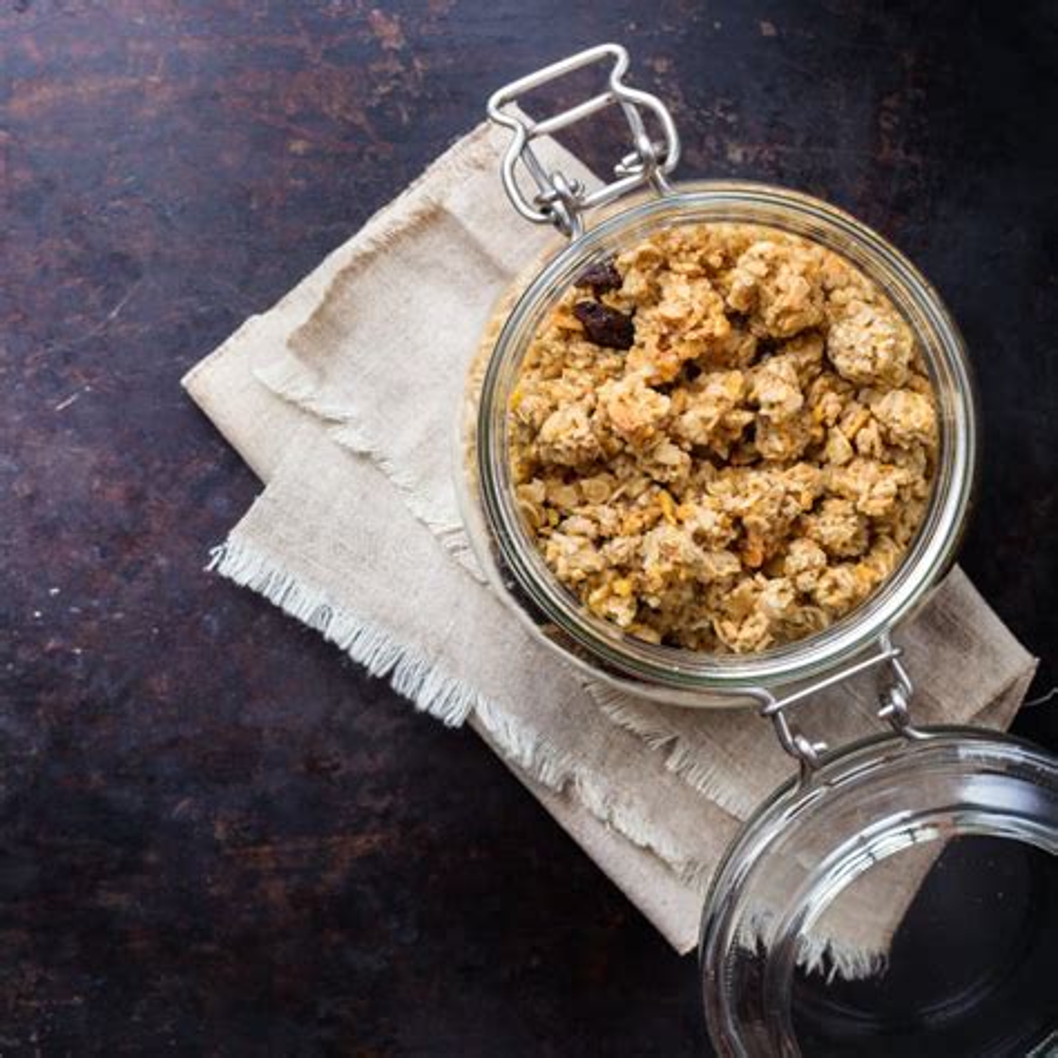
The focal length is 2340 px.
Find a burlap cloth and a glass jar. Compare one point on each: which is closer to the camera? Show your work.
Burlap cloth: pixel (427, 597), depth ≈ 54.1 cm
Glass jar: pixel (498, 487), depth ≈ 47.1 cm
Depths: 47.1 < 54.1
Closer to the camera: glass jar
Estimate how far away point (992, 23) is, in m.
0.558
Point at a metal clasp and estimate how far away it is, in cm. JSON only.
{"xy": [554, 184], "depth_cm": 47.9}
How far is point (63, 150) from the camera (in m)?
0.558
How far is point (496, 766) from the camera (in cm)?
55.7
